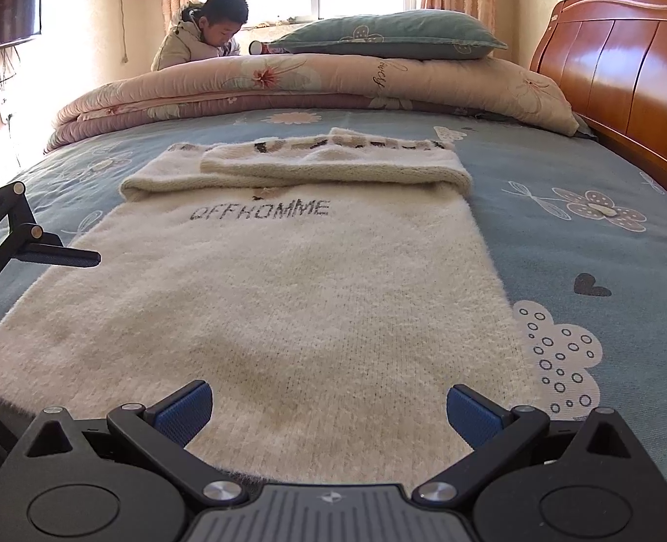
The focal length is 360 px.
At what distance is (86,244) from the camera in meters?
0.343

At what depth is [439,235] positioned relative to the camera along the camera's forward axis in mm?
320

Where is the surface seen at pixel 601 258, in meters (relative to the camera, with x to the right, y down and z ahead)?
(0.280, -0.020, 0.307)

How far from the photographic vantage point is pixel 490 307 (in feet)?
0.772

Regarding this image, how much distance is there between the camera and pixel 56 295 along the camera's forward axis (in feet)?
0.891

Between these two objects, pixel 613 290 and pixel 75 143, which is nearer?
pixel 613 290

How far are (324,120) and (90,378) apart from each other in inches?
30.88

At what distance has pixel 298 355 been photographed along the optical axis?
21.2cm

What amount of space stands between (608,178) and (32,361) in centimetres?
88.2

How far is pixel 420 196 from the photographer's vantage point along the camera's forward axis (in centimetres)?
39.2

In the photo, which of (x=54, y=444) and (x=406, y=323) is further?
(x=406, y=323)

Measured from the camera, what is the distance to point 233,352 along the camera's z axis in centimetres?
21.7

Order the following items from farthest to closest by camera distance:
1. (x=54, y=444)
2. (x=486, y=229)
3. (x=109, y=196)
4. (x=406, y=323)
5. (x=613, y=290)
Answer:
(x=109, y=196) > (x=486, y=229) > (x=613, y=290) > (x=406, y=323) > (x=54, y=444)

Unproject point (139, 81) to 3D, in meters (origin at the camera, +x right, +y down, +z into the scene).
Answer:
(-0.664, -0.672, 1.012)

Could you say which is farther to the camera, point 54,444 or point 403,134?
point 403,134

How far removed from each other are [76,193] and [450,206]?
2.021 feet

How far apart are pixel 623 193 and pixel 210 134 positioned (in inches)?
33.23

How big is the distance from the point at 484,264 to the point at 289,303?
154 mm

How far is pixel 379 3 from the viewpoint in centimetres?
207.1

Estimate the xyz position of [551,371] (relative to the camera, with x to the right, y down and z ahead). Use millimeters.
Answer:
(145, 64, 204)

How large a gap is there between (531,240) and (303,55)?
0.902 metres

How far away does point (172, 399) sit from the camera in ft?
0.331

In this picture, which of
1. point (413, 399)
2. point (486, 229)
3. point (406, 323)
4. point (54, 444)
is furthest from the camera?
point (486, 229)
